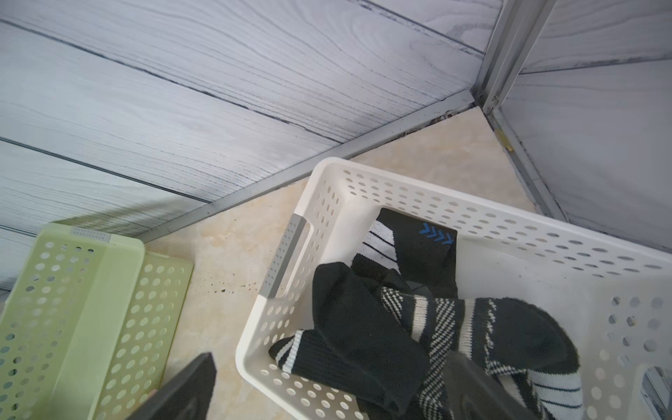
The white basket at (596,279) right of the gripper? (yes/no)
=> Yes.
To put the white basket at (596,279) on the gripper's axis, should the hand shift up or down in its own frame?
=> Down.
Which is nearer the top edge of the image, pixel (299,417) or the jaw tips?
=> The jaw tips.
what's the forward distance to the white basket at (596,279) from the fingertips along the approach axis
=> About 0.091 m.
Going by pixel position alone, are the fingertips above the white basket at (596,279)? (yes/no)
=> No.
